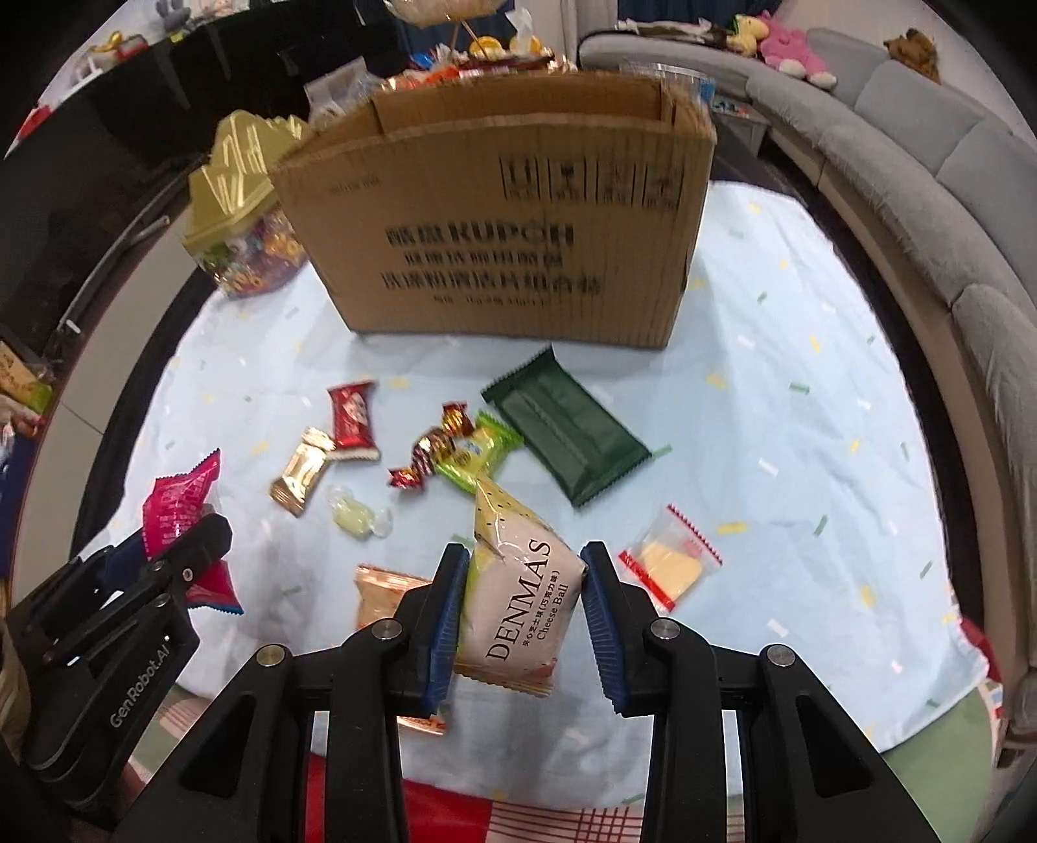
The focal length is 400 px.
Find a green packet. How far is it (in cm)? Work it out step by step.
Pixel: (577, 440)
Endpoints: (519, 368), (614, 482)
Size in the image = sqrt((614 - 519)**2 + (482 - 368)**2) = 148 px
Real size ~ 8.7 cm
Distance from the camera = focal length * real size / size in the image = 400 * 8.7 / 148 = 23.5 cm
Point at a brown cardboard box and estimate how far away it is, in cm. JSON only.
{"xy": [524, 203], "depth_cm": 16.3}
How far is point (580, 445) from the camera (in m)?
0.216
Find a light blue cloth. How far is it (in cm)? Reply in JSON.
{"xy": [837, 569], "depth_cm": 17.1}
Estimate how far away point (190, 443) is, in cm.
25.9
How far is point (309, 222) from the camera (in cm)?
18.1
